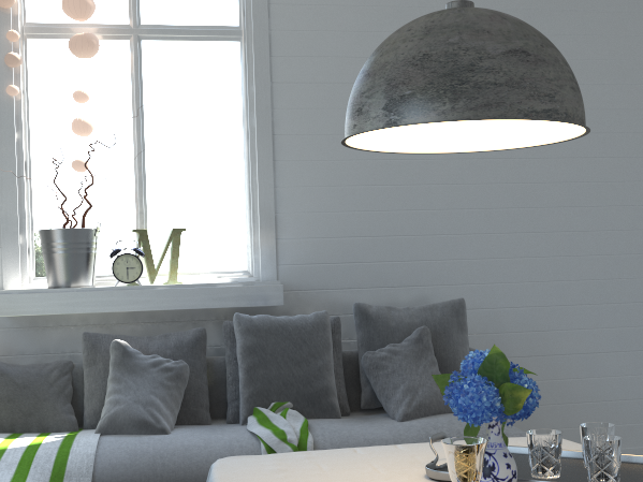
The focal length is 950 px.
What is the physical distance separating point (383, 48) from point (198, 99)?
336cm

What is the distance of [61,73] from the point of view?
534 cm

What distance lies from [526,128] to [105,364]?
9.58 feet

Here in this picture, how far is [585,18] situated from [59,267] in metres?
3.40

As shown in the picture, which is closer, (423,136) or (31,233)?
(423,136)

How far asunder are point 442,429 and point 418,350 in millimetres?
617

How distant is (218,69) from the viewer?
548cm

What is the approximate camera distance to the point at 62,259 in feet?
16.4

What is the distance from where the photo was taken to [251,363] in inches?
186

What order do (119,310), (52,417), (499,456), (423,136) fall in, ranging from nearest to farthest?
(499,456)
(423,136)
(52,417)
(119,310)

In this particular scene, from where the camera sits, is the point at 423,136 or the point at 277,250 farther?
the point at 277,250

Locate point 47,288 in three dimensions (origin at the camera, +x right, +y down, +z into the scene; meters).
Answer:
(-1.48, 0.26, 5.21)

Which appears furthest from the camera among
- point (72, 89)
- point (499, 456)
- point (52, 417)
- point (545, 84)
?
point (72, 89)

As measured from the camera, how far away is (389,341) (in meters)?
4.99

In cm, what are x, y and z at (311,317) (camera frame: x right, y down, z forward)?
(-5, 39, 490)

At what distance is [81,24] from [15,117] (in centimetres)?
63

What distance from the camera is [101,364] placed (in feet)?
15.7

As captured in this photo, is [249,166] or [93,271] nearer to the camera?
[93,271]

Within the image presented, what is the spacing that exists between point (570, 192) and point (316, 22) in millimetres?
1822

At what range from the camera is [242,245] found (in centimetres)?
546

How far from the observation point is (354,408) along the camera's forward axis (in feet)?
16.5

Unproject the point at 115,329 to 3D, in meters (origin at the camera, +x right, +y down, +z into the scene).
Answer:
(-1.13, 0.49, 5.26)

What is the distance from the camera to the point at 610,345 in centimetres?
573
